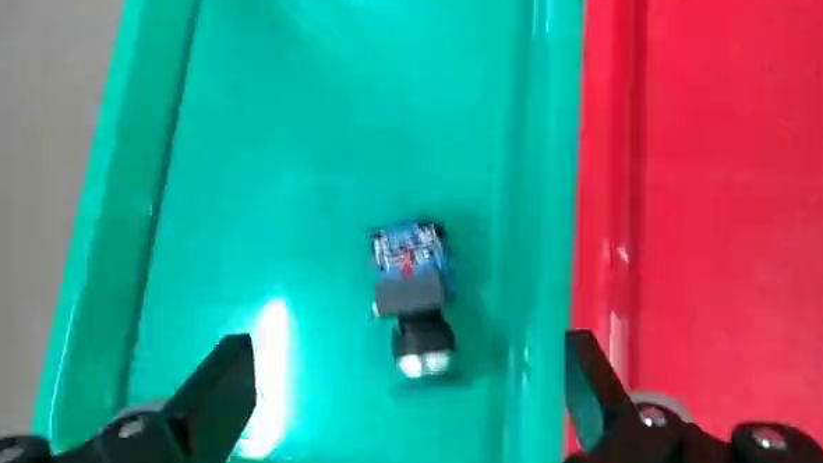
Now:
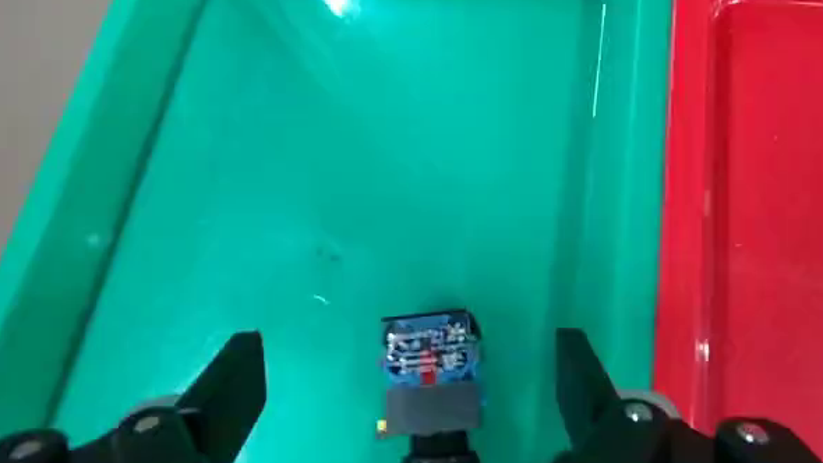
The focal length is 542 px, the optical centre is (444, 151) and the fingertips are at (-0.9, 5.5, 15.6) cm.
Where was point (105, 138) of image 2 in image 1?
[138, 120]
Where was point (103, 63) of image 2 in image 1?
[128, 51]
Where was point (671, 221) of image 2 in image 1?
[587, 134]
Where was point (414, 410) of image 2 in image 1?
[397, 297]
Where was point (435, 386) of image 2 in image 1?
[412, 278]
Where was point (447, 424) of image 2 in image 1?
[422, 304]
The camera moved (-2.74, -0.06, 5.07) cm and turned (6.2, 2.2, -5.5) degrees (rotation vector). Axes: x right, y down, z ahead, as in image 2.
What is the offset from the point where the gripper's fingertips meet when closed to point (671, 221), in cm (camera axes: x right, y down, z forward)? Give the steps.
Same point in image 1: (587, 134)
Lens distortion: small
Without the rotation = (587, 134) rotated by (-6.2, -2.2, 5.5) degrees = (564, 205)
Disparity in x = 564 - 671 = -107 px
Pixels from centre = 564 - 444 = 120 px
Depth = (focal length * move right - pixels from centre * move ahead) / disparity = (542 * (-2.74) - 120 * 5.07) / (-107) = (-1485.08 - 608.4) / (-107) = -2093.48 / (-107) = 19.6 cm
Right of the camera = (x - centre x) * depth / focal length = (671 - 444) * 19.6 / 542 = 8.2 cm
Down from the camera = (y - centre y) * depth / focal length = (221 - 151) * 19.6 / 542 = 2.5 cm
Offset = (right, down, depth) - fingertips = (8.2, 2.5, 19.6) - (-0.9, 5.5, 15.6) = (9.1, -3.0, 4.0) cm
Between the fingers? no
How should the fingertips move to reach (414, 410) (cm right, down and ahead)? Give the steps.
Same point in image 1: (397, 297)
Lens distortion: small
Without the rotation = (397, 297) rotated by (-6.2, -2.2, 5.5) degrees = (357, 356)
Disparity in x = 357 - 414 = -57 px
Pixels from centre = 357 - 444 = -87 px
Depth = (focal length * move right - pixels from centre * move ahead) / disparity = (542 * (-2.74) - (-87) * 5.07) / (-57) = (-1485.08 - (-441.09)) / (-57) = -1043.99 / (-57) = 18.3 cm
Right of the camera = (x - centre x) * depth / focal length = (414 - 444) * 18.3 / 542 = -1.0 cm
Down from the camera = (y - centre y) * depth / focal length = (410 - 151) * 18.3 / 542 = 8.7 cm
Offset = (right, down, depth) - fingertips = (-1.0, 8.7, 18.3) - (-0.9, 5.5, 15.6) = (-0.1, 3.2, 2.7) cm
Between the fingers? no
